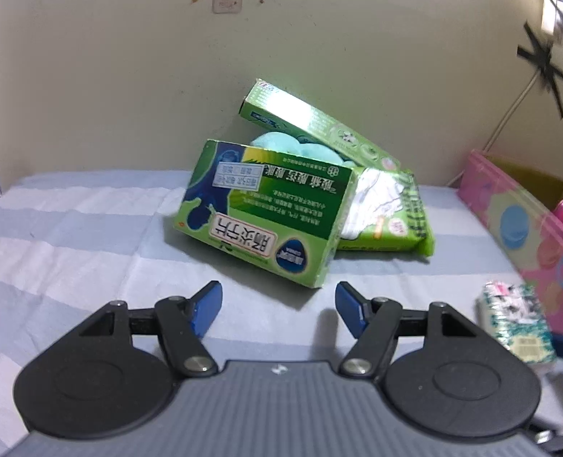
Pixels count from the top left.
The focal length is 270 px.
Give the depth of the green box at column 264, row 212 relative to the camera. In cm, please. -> That's 15 cm.
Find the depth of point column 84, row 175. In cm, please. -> It's 30 cm away.
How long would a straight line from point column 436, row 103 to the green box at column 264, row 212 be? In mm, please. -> Looks like 286 mm.
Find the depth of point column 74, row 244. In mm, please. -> Around 184 mm.
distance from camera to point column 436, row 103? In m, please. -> Depth: 0.27 m.
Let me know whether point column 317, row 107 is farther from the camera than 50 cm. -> no
